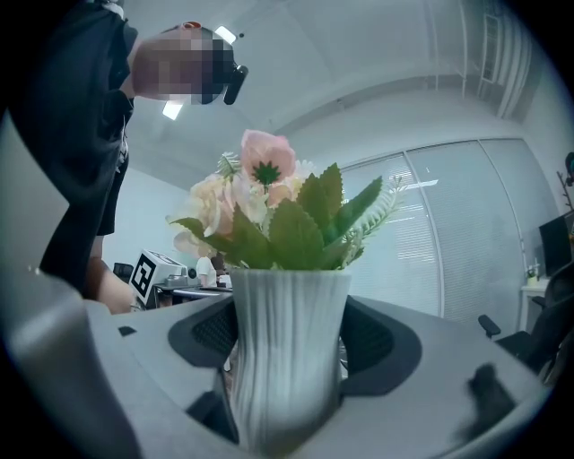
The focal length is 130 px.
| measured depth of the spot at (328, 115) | 73.4 in |
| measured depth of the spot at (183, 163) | 92.3 in |
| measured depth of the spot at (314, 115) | 73.4 in |
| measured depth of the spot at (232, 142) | 89.8 in |
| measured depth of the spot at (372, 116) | 56.2 in |
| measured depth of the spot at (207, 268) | 65.5 in |
